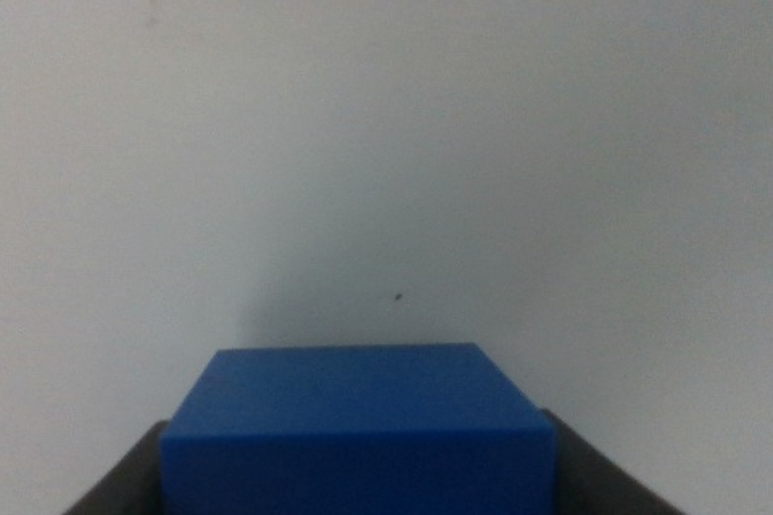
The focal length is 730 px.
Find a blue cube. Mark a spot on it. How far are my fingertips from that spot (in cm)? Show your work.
Where the fingertips would meet: pixel (360, 480), depth ~ 11.9 cm
Blue cube: pixel (359, 456), depth ~ 9.5 cm
Ahead = object depth - fingertip depth = 9.5 - 11.9 = -2.4 cm
Right of the fingertips ~ -0.1 cm
Down from the fingertips ~ -0.9 cm
Total distance = sqrt(ahead**2 + right**2 + down**2) = sqrt((-2.4)**2 + (-0.1)**2 + (-0.9)**2) = 2.6 cm
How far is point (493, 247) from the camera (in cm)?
14.8
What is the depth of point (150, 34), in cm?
14.2
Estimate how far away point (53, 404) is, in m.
0.150
